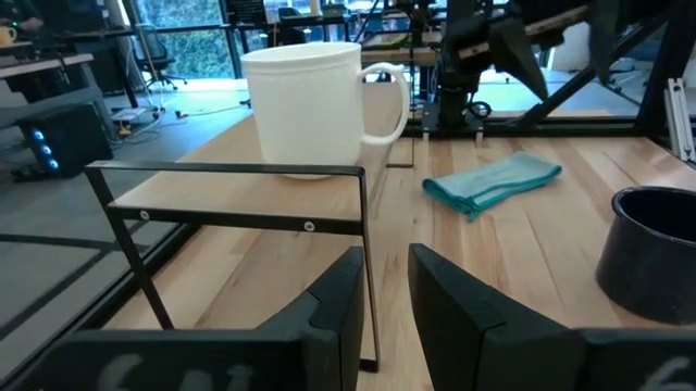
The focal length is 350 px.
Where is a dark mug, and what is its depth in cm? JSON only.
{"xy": [646, 267], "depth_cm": 30.0}
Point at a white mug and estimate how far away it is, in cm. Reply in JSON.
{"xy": [306, 76], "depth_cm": 23.0}
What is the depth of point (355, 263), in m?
0.091
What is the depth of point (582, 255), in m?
0.397
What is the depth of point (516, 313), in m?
0.064
